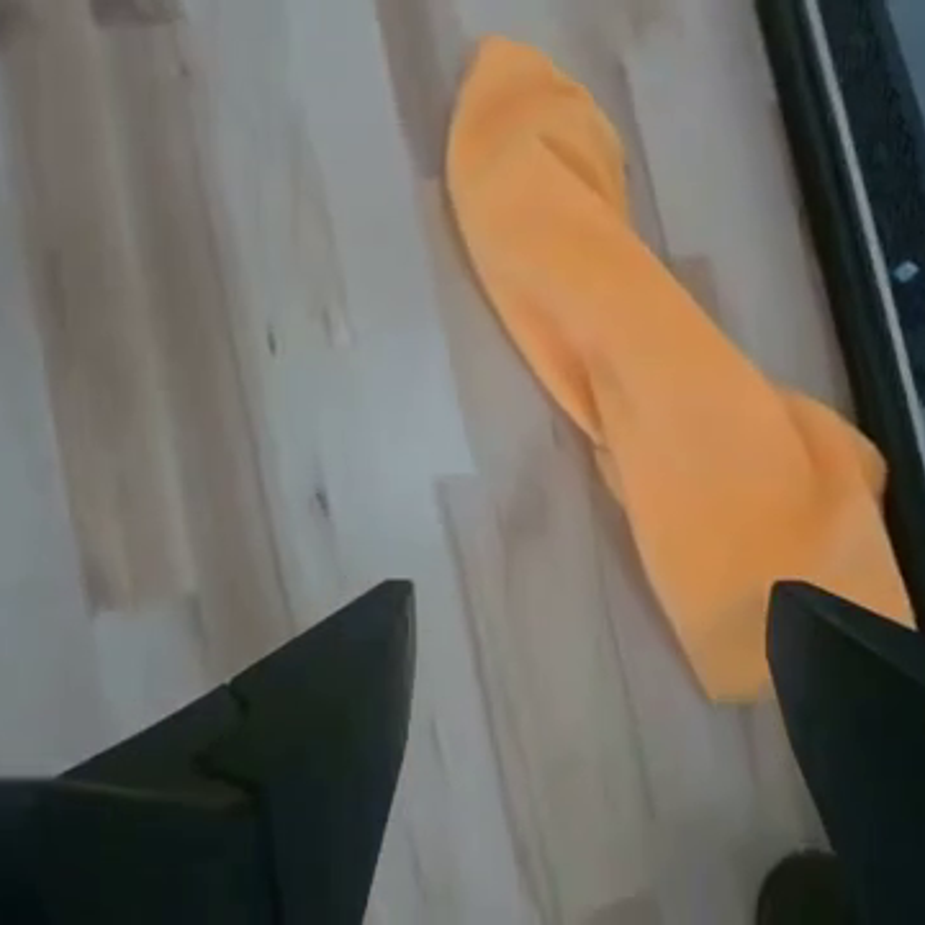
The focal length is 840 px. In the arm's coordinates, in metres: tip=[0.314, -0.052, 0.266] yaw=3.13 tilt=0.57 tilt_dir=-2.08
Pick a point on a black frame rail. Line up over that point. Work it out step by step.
Black frame rail: pixel (859, 386)
Going straight down, the gripper lands at: (354, 589)
Error right in the image: about 0.277 m
Error up in the image: about 0.112 m
Image right, in the arm's axes = (cos(yaw), sin(yaw)) = (cos(3.13), sin(3.13)) = (-1.000, 0.012)
Image up, in the arm's axes = (-sin(yaw), cos(yaw)) = (-0.012, -1.000)
Move = error right * image right + error up * image up = 0.277 * (-1.000, 0.012) + 0.112 * (-0.012, -1.000) = (-0.278, -0.109) m
Goal = tip + move = (0.314, -0.052) + (-0.278, -0.109) = (0.036, -0.161) m
Distance to move = sqrt((-0.278)^2 + (-0.109)^2) = 0.299 m
Already lined up (within 0.02 m)? 0.299 >= 0.02, so no
